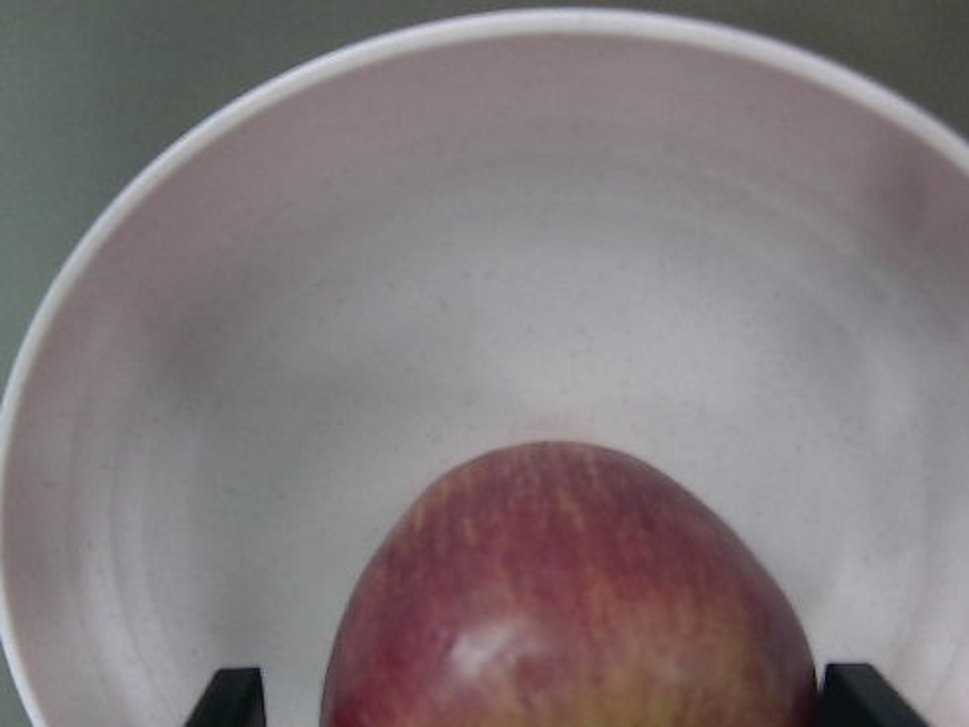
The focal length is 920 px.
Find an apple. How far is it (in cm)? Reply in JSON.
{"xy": [568, 700], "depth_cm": 11.1}
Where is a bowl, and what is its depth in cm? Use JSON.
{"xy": [668, 241], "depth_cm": 15.2}
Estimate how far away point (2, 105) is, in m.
0.159
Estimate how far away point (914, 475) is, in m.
0.164
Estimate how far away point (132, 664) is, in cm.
18.3
